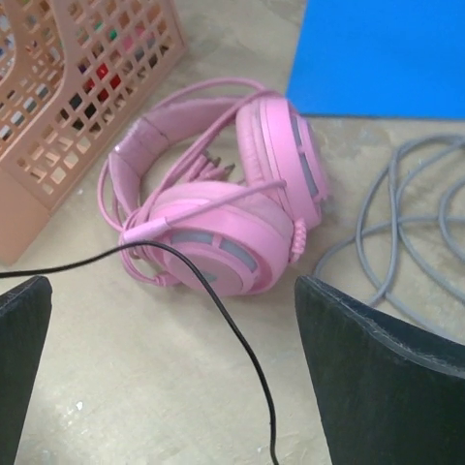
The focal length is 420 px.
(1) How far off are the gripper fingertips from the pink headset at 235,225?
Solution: 11.8cm in a straight line.
